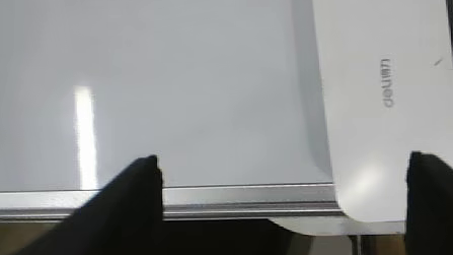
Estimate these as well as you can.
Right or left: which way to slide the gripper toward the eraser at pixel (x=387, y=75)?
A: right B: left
A

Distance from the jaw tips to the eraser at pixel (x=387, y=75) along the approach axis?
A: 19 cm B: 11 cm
B

